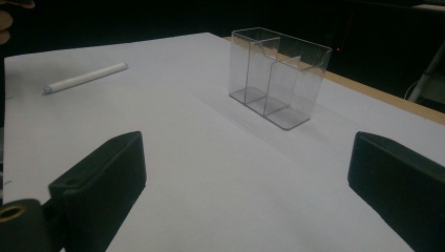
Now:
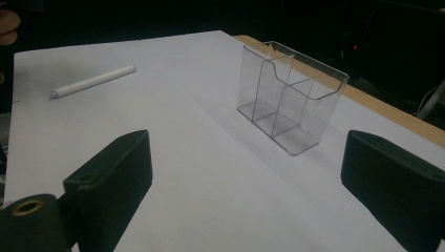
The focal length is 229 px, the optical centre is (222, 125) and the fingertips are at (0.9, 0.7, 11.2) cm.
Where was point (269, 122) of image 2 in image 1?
[260, 104]
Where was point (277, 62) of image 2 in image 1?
[264, 45]
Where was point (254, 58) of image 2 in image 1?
[242, 42]
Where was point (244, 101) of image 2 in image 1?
[235, 88]
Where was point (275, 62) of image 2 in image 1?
[262, 43]
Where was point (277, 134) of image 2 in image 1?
[269, 114]
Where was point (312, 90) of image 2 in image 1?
[299, 64]
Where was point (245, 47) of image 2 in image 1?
[233, 34]
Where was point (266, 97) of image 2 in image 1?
[256, 81]
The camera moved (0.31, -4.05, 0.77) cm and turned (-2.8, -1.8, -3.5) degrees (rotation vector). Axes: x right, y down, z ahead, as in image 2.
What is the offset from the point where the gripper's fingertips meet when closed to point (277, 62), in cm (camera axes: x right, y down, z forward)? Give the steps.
Same point in image 1: (264, 45)
Lens distortion: small
Corrected for the turn = (264, 45) rotated by (2.8, 1.8, 3.5) degrees = (278, 35)
Parallax in y = 35 - 62 = -27 px
Pixels from centre = 35 - 125 = -90 px
Depth = (focal length · move down - pixels from centre · move ahead) / parallax = (229 · (-4.05) - (-90) · 0.77) / (-27) = (-927.45 - (-69.3)) / (-27) = -858.15 / (-27) = 31.8 cm
Right of the camera = (x - centre x) · depth / focal length = (277 - 222) · 31.8 / 229 = 7.6 cm
Down from the camera = (y - centre y) · depth / focal length = (62 - 125) · 31.8 / 229 = -8.7 cm
Offset = (right, down, depth) - fingertips = (7.6, -8.7, 31.8) - (0.9, 0.7, 11.2) = (6.7, -9.4, 20.6) cm
Between the fingers? no
